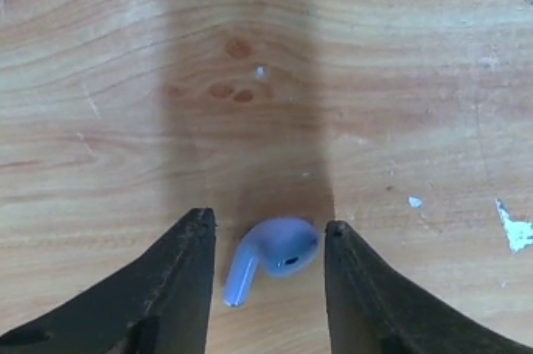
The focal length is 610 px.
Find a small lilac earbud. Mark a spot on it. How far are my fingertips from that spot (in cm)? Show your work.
Where the fingertips would meet: pixel (264, 227), depth ~ 14.9 cm
Small lilac earbud: pixel (283, 242), depth ~ 15.3 cm
Ahead = object depth - fingertip depth = 15.3 - 14.9 = 0.4 cm
Right of the fingertips ~ 0.5 cm
Down from the fingertips ~ 0.5 cm
Straight-line distance = sqrt(ahead**2 + right**2 + down**2) = sqrt(0.4**2 + 0.5**2 + 0.5**2) = 0.8 cm
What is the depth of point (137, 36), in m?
0.134
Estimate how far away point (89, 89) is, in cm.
14.0
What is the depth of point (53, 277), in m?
0.167
